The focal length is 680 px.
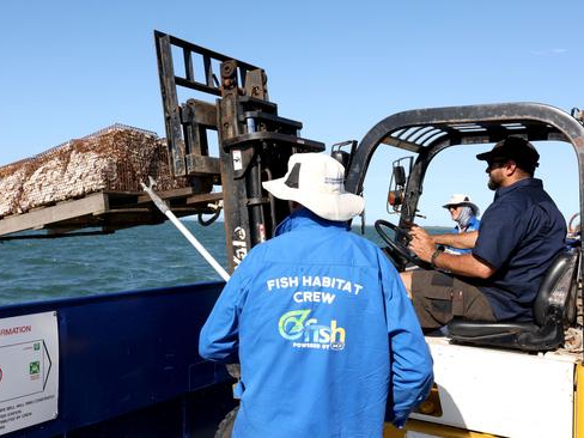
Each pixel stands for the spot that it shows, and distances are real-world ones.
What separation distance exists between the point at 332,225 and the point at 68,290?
65.6 ft

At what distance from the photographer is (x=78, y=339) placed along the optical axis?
13.7ft

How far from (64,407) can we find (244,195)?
5.94 feet

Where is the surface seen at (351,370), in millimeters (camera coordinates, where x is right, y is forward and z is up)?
(210, 2437, -539)

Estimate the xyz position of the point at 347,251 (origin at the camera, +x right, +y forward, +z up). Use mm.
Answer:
(202, 2492, -120)

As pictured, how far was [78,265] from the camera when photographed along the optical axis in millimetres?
29880

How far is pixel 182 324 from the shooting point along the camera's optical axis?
4959 millimetres

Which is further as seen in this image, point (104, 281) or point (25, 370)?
point (104, 281)

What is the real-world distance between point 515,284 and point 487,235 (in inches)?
12.5

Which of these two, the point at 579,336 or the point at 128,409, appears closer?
the point at 579,336

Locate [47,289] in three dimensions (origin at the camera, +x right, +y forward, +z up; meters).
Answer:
(-7.78, 21.31, -2.23)

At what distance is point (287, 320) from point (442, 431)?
162 centimetres

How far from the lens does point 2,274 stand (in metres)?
25.7

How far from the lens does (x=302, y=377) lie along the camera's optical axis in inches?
94.9

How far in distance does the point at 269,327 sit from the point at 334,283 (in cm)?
28

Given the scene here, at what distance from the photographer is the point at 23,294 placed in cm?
2033

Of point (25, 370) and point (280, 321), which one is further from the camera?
point (25, 370)

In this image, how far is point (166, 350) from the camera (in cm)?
480

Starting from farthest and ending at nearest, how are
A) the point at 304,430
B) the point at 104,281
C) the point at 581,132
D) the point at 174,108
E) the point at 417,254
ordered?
the point at 104,281, the point at 174,108, the point at 417,254, the point at 581,132, the point at 304,430

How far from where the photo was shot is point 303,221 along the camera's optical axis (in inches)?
103

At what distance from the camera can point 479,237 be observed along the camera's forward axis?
3.66 m

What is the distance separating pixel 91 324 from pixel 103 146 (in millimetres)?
1857

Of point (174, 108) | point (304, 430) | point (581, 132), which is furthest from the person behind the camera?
point (174, 108)
